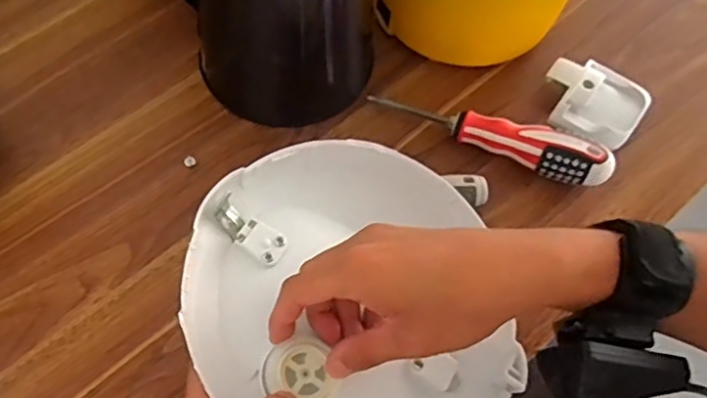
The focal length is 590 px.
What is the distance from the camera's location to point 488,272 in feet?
0.953

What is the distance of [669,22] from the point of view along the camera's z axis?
0.575 m

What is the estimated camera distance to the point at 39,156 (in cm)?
45.5

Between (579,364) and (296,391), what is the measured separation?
5.75 inches

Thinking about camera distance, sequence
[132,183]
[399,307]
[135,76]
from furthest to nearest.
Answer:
[135,76]
[132,183]
[399,307]

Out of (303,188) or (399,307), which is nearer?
(399,307)

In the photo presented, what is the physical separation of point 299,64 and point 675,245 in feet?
0.969

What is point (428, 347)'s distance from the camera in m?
0.302

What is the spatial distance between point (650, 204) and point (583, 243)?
0.210 meters

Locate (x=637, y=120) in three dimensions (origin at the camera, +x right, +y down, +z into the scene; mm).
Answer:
(223, -61, 507)

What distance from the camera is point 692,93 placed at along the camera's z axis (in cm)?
53.1

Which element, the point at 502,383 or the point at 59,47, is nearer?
the point at 502,383

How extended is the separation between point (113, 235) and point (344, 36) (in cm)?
23.5

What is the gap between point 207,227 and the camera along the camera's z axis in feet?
1.188

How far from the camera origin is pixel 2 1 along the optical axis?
1.723 feet

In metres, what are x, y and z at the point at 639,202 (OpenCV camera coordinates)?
(0.211, 0.004, 0.474)

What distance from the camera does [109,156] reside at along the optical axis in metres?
0.455

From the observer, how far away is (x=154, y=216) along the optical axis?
0.434m

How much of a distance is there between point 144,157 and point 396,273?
10.07 inches

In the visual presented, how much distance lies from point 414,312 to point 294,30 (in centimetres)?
24.9

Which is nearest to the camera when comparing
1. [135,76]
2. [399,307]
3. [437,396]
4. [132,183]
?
[399,307]

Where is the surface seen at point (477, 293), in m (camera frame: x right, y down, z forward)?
(0.058, 0.046, 0.290)

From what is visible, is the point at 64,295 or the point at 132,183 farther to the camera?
the point at 132,183
